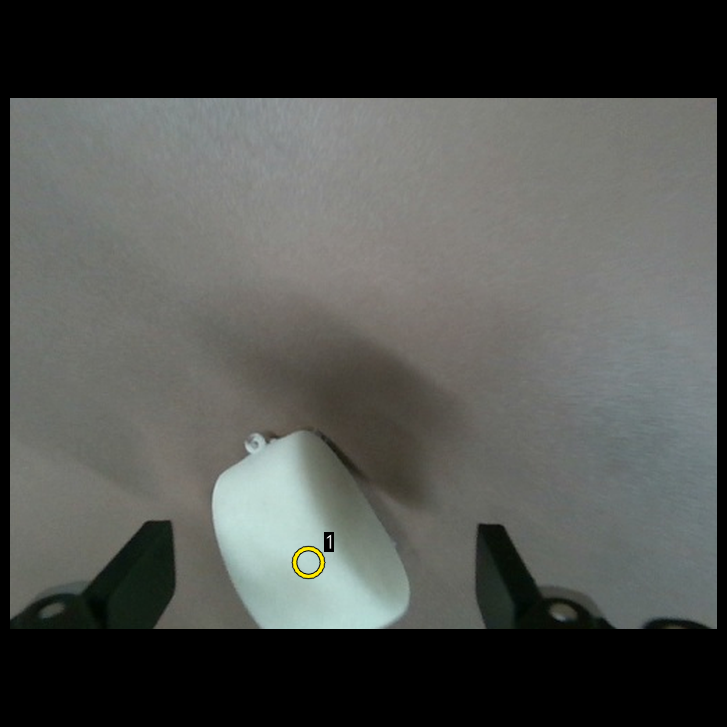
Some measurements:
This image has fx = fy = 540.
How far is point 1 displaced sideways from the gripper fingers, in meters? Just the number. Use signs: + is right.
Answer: -0.003
